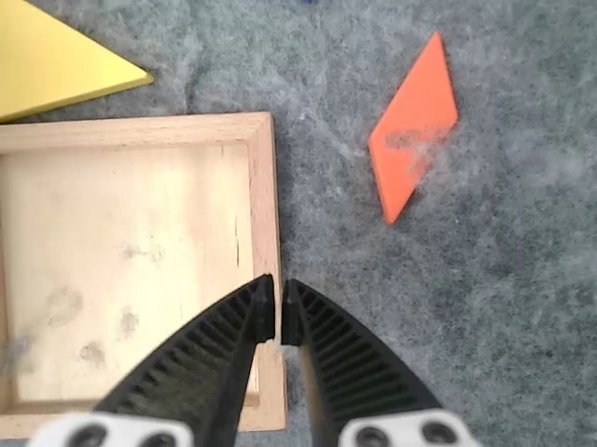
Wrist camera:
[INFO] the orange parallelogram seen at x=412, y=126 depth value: 16 centimetres
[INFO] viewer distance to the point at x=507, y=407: 17 centimetres
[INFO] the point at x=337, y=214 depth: 17 centimetres
